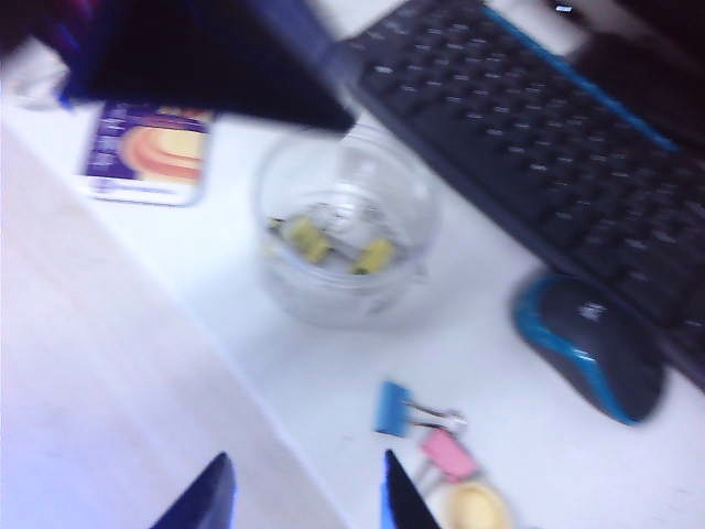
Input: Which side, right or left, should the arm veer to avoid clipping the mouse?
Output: left
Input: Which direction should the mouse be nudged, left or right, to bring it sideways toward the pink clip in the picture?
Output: left
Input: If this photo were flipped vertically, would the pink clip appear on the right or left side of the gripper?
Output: right
